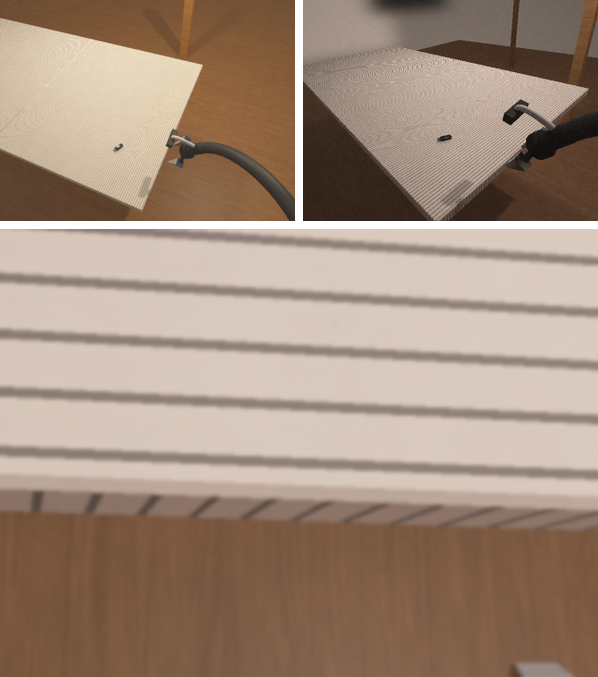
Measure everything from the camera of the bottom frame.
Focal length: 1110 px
Which one is closer up, the spot at pixel [275, 666] or the spot at pixel [368, 477]?
The spot at pixel [368, 477], I think.
Could you work out the distance between the spot at pixel [368, 477] and the spot at pixel [275, 666]?
It comes to 84.5 cm.
Estimate how far from the lens the spot at pixel [68, 532] is.
The depth is 97.9 cm.
Less than 50 cm from the camera: is that where the spot at pixel [114, 523] is? Answer yes or no.
no
Give me the direct distance from the spot at pixel [68, 532] to the spot at pixel [114, 523].
My estimate is 4.2 cm.
